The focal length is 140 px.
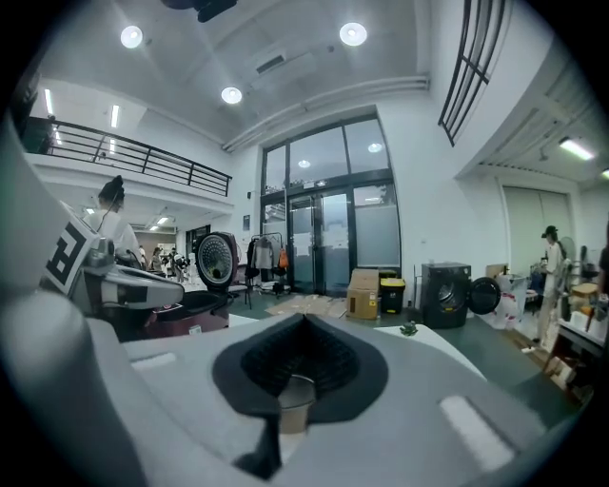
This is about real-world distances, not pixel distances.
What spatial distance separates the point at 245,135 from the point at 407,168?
4389 millimetres

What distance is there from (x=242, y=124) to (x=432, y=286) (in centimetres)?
566.8

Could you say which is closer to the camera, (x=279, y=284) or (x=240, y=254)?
(x=279, y=284)

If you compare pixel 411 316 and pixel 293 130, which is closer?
pixel 411 316

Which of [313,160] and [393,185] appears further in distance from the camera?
[313,160]

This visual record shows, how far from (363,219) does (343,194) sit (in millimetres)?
705

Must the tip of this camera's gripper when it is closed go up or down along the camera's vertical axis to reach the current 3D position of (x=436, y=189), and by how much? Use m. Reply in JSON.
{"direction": "up", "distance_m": 1.036}

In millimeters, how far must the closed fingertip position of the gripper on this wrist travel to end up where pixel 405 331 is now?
566

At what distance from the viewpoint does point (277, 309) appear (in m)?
2.466

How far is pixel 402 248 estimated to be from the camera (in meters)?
2.408

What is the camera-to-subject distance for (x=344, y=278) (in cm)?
300.9

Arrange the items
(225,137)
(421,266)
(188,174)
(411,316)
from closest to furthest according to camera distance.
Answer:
(411,316) → (421,266) → (188,174) → (225,137)

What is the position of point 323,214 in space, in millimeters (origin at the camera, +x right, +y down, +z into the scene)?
(371, -686, 3210)

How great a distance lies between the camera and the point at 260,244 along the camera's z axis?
339.7 centimetres

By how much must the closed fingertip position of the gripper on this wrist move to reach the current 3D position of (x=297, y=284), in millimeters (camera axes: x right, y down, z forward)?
(-227, 951, 3375)

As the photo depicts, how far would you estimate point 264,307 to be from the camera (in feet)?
8.309

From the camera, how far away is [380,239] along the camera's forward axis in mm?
2710

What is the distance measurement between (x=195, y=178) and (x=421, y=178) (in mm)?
5321

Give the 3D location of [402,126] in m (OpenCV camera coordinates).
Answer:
(1.987, -2.434, 2.125)

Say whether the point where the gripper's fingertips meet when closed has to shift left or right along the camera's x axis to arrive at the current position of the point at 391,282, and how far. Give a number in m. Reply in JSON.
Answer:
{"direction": "right", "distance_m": 1.407}

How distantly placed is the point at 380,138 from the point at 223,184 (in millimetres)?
4570

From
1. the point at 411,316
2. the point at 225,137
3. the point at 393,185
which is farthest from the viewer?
the point at 225,137

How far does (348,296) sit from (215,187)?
452.0 cm

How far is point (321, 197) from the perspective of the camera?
322.3cm

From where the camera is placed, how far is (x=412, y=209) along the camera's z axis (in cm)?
218.0

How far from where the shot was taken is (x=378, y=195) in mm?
2710

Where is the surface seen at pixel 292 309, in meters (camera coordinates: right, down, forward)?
(-0.258, 1.184, 2.469)
